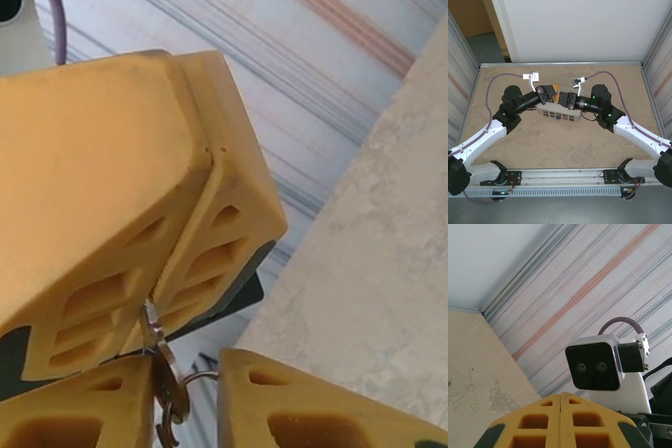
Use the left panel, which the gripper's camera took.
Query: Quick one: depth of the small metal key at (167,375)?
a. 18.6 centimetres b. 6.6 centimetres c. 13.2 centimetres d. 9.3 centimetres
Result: d
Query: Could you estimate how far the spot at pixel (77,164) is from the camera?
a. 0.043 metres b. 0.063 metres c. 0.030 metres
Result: b
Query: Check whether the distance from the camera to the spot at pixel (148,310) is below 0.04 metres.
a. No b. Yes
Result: a
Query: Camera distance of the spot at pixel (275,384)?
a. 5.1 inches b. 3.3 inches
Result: b
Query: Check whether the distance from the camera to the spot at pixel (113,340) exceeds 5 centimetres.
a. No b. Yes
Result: b
